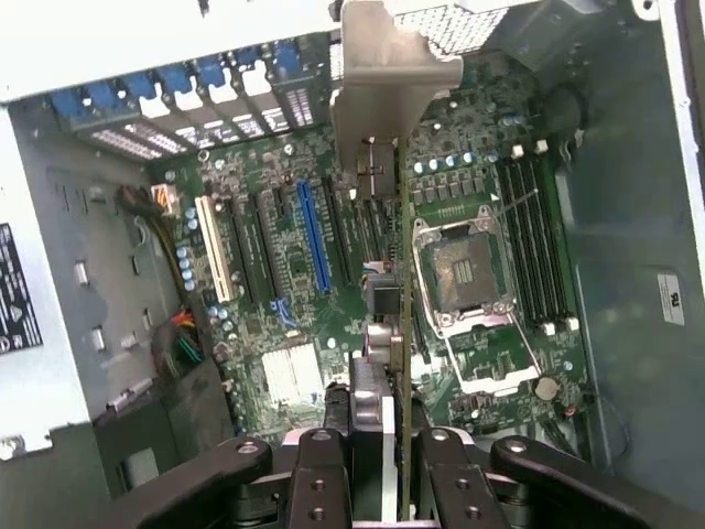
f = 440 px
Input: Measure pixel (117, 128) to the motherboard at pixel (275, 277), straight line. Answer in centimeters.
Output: ~15.4 centimeters
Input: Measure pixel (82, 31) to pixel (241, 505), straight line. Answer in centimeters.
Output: ~22.2 centimeters
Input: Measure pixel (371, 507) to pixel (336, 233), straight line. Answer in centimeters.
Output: ~25.9 centimeters
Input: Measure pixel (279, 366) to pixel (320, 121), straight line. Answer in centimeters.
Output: ~20.2 centimeters
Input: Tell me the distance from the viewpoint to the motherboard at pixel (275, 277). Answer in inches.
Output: ~14.0 inches
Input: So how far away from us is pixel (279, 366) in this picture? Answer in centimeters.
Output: ~36.1 centimeters
